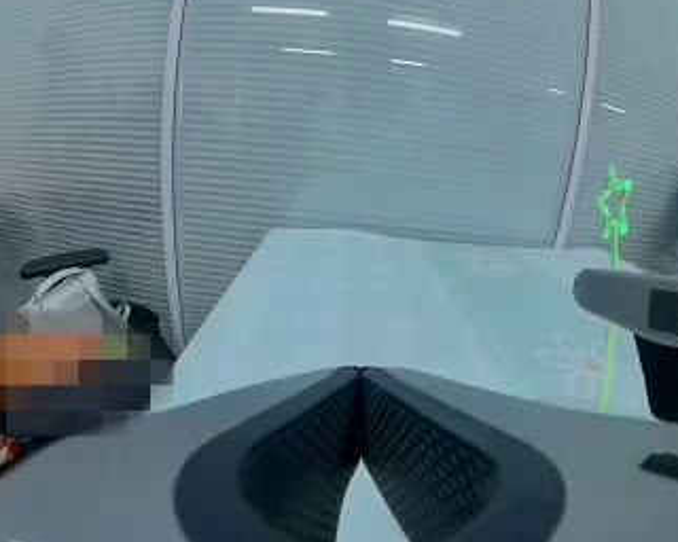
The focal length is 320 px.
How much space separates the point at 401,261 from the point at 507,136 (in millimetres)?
439

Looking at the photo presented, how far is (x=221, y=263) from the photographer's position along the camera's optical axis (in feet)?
2.904

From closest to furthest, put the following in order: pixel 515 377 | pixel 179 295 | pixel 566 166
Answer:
pixel 515 377, pixel 566 166, pixel 179 295

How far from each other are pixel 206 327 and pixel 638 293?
0.436 m

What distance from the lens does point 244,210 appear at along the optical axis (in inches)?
32.24

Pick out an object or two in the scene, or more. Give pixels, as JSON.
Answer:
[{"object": "stick", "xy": [609, 371]}]

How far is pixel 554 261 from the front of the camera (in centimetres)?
71.9

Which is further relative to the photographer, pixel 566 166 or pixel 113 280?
pixel 113 280

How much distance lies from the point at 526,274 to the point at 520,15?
2.161 feet

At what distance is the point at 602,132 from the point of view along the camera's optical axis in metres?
0.680

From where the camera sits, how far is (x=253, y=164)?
76.8 cm

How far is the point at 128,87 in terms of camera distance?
69.9 centimetres

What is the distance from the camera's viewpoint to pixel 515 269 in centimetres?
66.2

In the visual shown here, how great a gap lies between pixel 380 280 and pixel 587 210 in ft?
2.324

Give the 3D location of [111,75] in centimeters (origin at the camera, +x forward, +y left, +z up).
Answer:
(68.3, 64.5, 50.5)

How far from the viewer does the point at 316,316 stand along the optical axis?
466 millimetres

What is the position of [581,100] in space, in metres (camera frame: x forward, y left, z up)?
(0.644, -0.661, 0.443)

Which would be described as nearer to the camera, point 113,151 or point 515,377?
point 515,377
